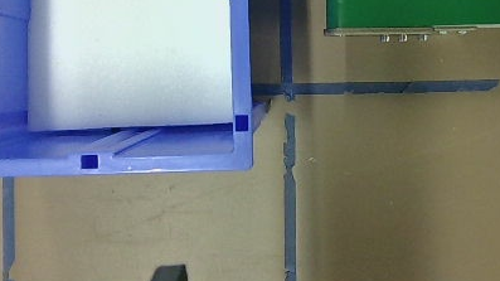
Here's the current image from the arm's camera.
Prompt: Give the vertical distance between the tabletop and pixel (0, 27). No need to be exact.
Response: Roughly 8 centimeters

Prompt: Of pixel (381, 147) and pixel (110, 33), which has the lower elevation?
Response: Pixel (381, 147)

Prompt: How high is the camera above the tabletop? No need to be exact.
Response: Roughly 50 centimeters

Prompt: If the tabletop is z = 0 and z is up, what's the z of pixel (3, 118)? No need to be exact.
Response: Roughly 8 centimeters

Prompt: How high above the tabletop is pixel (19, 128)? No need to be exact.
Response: Roughly 6 centimeters

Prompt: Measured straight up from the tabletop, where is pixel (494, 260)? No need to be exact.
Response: Roughly 0 centimeters

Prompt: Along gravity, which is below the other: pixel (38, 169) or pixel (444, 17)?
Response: Pixel (444, 17)

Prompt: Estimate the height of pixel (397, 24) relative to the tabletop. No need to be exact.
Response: Roughly 7 centimeters

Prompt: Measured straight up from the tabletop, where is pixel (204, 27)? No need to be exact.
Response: Roughly 3 centimeters

